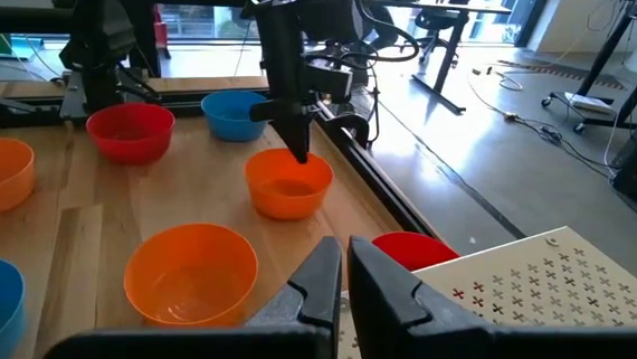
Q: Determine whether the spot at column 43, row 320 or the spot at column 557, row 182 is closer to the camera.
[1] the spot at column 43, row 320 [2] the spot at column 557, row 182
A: 1
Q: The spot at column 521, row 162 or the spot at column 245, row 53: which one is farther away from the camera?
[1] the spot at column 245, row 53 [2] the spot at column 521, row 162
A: 1
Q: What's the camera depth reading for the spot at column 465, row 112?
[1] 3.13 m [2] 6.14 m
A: 1
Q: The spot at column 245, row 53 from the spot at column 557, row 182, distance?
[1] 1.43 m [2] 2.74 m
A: 2
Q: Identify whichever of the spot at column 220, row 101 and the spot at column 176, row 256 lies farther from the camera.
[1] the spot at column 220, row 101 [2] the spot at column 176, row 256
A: 1
